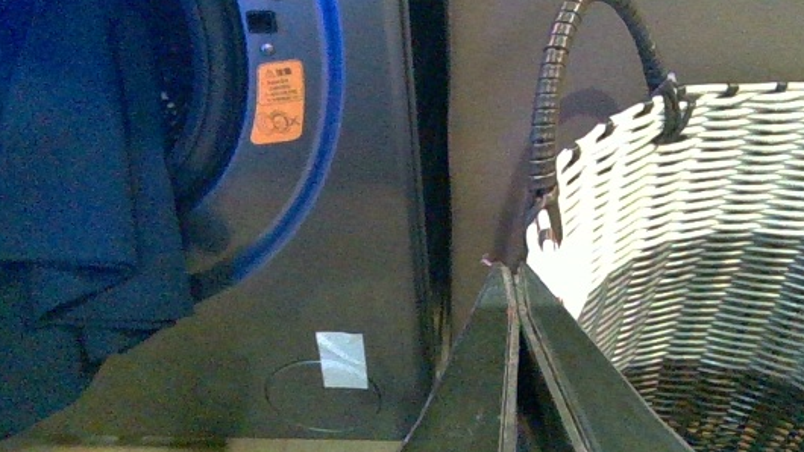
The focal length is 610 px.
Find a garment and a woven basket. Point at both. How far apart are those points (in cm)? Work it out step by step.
Garment: pixel (73, 273), depth ~ 43.8 cm
Woven basket: pixel (730, 234), depth ~ 45.0 cm
Offset in the image plane ~ 48.6 cm
Depth offset = 45.0 - 43.8 = 1.2 cm
Straight-line distance = sqrt(offset in the image plane**2 + depth offset**2) = sqrt(48.6**2 + 1.2**2) = 48.6 cm
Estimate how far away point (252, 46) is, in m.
0.404
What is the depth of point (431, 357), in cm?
56.2
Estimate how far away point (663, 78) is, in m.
0.354
